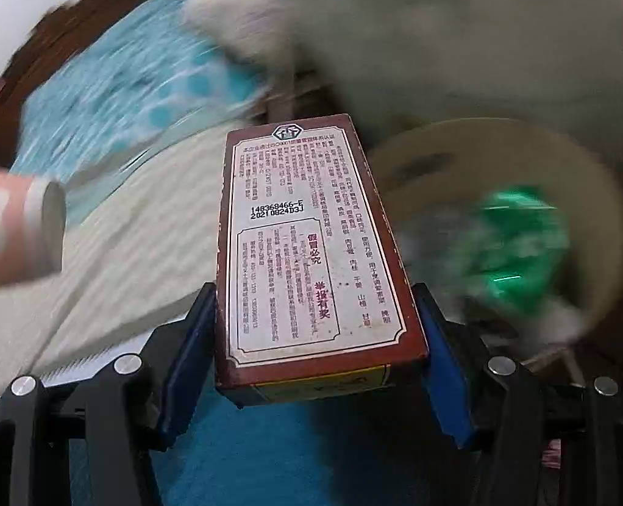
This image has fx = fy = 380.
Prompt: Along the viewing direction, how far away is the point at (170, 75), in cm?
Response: 69.9 cm

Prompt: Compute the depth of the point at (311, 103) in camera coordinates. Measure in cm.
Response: 54.8 cm

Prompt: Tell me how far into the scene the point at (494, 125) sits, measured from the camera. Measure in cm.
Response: 27.4 cm

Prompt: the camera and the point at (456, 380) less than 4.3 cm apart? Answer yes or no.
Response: no

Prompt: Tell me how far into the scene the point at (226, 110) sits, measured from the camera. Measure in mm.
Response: 493 mm

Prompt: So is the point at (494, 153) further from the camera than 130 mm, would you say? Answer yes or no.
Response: yes

